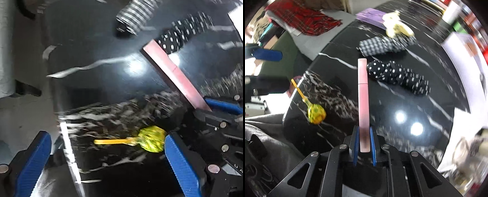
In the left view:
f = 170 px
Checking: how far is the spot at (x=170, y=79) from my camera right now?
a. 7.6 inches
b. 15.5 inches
a. 7.6 inches
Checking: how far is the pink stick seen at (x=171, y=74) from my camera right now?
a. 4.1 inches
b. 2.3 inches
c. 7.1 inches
c. 7.1 inches
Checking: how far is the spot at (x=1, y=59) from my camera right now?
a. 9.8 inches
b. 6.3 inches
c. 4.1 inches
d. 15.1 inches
d. 15.1 inches
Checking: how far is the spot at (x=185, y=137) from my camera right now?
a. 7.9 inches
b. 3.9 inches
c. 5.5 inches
a. 7.9 inches
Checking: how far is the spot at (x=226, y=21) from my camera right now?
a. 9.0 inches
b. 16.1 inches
a. 9.0 inches
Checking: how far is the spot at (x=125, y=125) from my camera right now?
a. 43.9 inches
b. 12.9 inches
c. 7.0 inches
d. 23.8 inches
c. 7.0 inches
